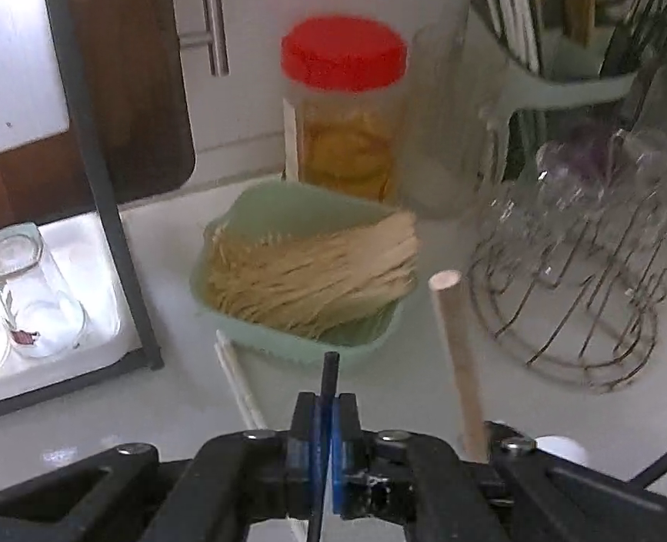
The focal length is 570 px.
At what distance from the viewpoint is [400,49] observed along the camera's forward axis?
387mm

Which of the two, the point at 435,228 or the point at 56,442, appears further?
the point at 435,228

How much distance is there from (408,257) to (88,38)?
0.789 ft

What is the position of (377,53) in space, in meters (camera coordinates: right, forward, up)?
(0.030, 0.378, 0.149)

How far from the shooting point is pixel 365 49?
380 millimetres

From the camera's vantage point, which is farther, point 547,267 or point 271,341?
point 547,267

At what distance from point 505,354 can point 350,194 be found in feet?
0.551

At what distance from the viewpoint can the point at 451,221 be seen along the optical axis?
506 millimetres

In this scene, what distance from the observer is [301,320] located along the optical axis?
14.55 inches

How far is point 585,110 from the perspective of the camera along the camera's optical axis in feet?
1.476

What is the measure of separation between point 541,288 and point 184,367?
0.288 m

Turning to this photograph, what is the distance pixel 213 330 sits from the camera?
414 millimetres

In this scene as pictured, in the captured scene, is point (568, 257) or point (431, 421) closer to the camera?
point (431, 421)

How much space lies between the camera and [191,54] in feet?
1.181

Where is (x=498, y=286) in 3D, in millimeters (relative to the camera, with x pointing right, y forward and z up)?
(134, 456, -12)

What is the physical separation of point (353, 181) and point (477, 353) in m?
0.158

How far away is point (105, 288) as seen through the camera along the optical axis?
0.409 metres
